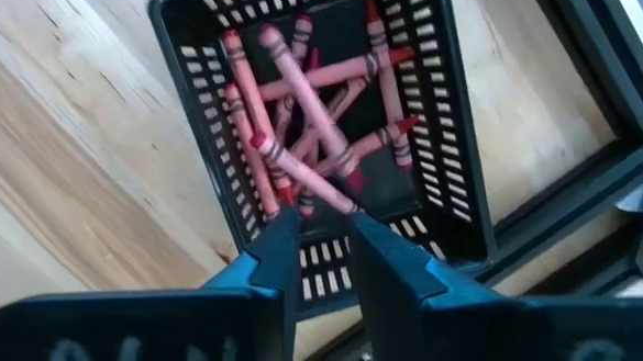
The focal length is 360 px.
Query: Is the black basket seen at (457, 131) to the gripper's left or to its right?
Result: I'd say right.
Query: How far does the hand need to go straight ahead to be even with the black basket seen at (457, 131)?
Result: Close to 0.056 meters.
